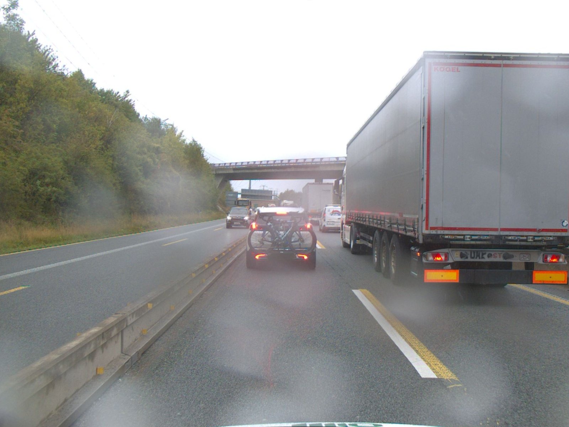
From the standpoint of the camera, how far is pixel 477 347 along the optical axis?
254 inches

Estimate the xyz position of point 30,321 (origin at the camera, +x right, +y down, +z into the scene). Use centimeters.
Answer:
(-334, 136, 771)

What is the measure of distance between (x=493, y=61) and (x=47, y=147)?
31.0 meters

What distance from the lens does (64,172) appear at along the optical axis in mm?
31861

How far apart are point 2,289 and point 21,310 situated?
251 centimetres

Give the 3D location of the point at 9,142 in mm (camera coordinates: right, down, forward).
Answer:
(-13497, -3329, 28768)

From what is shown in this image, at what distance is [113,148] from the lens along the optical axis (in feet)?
151

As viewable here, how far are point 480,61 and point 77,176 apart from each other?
3195 cm

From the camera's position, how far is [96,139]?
43.4 meters

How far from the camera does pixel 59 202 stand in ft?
114

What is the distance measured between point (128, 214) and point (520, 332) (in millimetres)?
42447

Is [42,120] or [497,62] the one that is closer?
[497,62]

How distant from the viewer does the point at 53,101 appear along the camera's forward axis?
39.7 m

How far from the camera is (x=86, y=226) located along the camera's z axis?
95.6 ft

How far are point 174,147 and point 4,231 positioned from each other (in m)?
52.2

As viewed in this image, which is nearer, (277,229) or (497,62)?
(497,62)

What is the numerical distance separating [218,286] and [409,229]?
4.16m

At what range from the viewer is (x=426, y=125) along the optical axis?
29.9ft

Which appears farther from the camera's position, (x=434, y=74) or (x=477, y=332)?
(x=434, y=74)

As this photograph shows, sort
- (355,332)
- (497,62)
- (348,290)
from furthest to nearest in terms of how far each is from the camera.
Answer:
1. (348,290)
2. (497,62)
3. (355,332)

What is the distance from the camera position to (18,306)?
8977mm

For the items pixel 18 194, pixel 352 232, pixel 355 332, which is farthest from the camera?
pixel 18 194

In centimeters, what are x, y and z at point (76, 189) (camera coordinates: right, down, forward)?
(-1151, -125, 3233)
